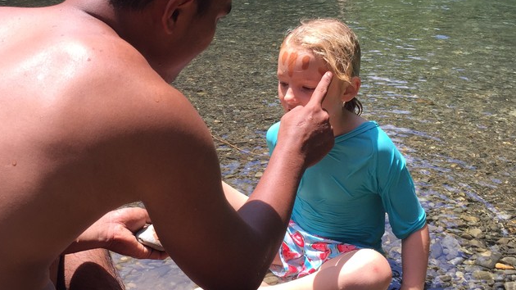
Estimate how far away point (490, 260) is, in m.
2.443
